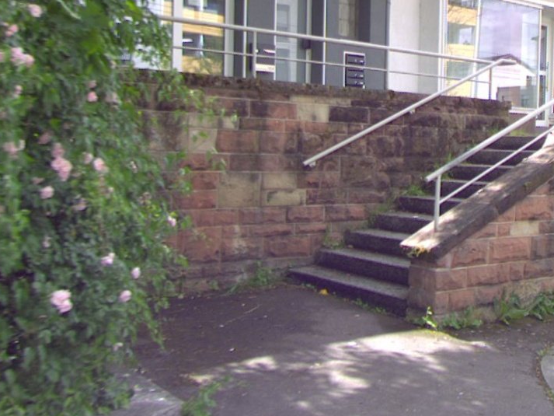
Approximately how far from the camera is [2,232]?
3.02 meters

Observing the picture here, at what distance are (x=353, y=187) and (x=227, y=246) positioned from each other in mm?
1476

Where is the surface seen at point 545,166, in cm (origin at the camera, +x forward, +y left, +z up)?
(613, -222, 33)

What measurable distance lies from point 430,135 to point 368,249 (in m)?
1.72

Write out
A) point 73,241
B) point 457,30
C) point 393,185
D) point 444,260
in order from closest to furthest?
point 73,241 < point 444,260 < point 393,185 < point 457,30

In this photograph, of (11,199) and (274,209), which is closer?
(11,199)

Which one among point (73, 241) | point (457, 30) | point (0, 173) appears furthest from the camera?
point (457, 30)

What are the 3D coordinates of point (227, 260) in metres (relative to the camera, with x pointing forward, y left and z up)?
(6.96, 0.42, -0.45)

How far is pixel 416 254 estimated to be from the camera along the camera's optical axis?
5.75 meters

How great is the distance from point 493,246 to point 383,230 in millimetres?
1574

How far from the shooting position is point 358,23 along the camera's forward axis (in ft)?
41.3

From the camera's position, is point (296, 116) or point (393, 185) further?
point (393, 185)

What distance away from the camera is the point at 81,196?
124 inches

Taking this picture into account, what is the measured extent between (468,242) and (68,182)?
3.36 m

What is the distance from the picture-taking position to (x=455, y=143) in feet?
27.4

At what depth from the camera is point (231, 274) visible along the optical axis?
698 cm

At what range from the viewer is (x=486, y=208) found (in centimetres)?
580

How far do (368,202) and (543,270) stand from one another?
2.08 m

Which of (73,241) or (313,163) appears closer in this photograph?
(73,241)

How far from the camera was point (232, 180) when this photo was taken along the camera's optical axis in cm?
689

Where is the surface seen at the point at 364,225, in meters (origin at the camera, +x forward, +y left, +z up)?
(7.78, -0.91, -0.17)

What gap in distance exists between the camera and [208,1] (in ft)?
40.1

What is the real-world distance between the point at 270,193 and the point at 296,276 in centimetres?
78
